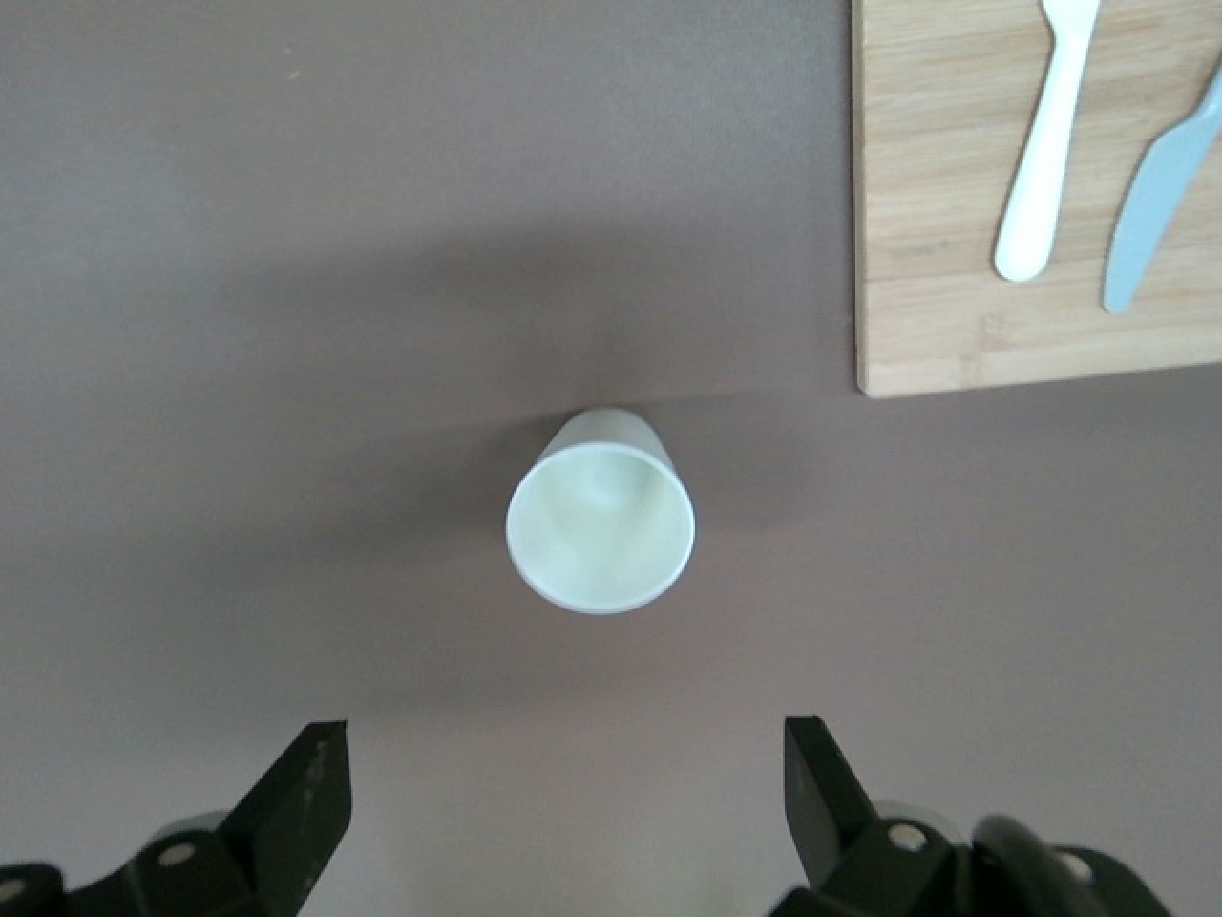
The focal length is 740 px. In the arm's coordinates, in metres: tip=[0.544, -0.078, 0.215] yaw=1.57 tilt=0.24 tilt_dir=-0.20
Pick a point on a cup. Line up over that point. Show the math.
Cup: at (604, 478)
Spot straight below the gripper: (609, 427)
Offset right in the image ≈ -0.003 m
Offset up in the image ≈ -0.026 m
Image right, in the arm's axes = (cos(yaw), sin(yaw)) = (cos(1.57), sin(1.57)) = (0.001, 1.000)
Image up, in the arm's axes = (-sin(yaw), cos(yaw)) = (-1.000, 0.001)
Move = offset right × image right + offset up × image up = -0.003 × (0.001, 1.000) + (-0.026) × (-1.000, 0.001) = (0.026, -0.003) m
Goal = tip + move = (0.544, -0.078) + (0.026, -0.003) = (0.570, -0.081) m
Length of the move = √(0.026² + (-0.003)²) = 0.026 m
Already lined up (within 0.02 m)? 0.026 ≥ 0.02, so no
